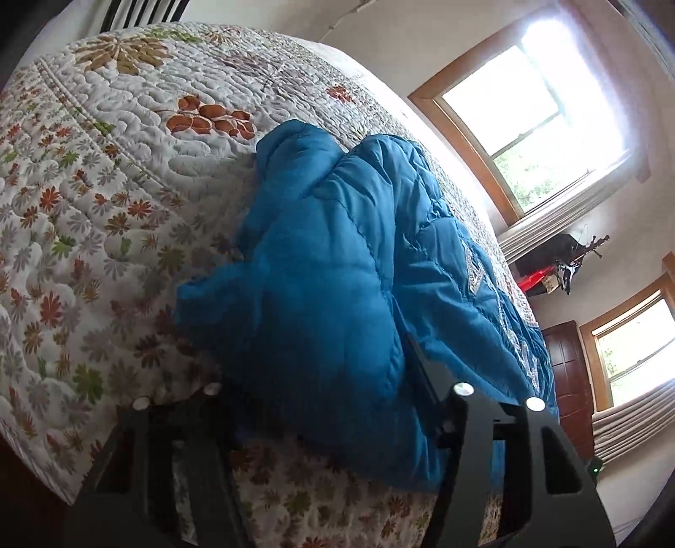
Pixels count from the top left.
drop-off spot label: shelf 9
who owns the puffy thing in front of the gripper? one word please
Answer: unknown
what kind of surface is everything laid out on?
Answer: it's a bed covered with a quilted floral bedspread.
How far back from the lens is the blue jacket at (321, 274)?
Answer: 3.2 in
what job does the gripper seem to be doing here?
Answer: it looks like it's handling or folding a puffy padded garment.
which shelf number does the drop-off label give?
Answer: the label says shelf 9.
